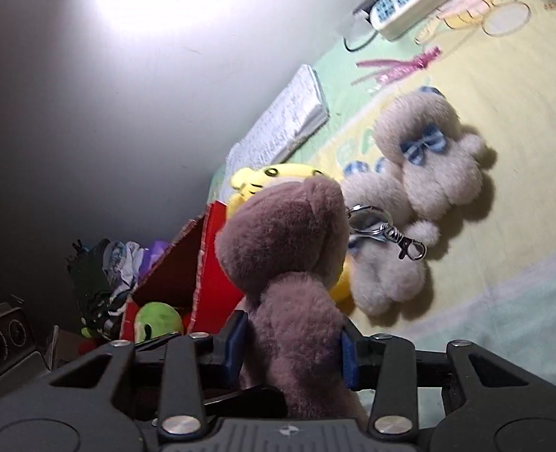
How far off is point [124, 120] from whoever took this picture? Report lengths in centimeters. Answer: ~81.2 cm.
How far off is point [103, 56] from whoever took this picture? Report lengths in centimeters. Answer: ~67.9 cm.
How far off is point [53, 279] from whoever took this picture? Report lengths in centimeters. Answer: ~140.5 cm.
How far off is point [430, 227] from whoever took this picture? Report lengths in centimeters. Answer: ~28.2 cm.
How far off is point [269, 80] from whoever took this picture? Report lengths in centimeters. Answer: ~73.8 cm.
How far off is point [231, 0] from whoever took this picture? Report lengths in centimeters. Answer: ~60.1 cm.
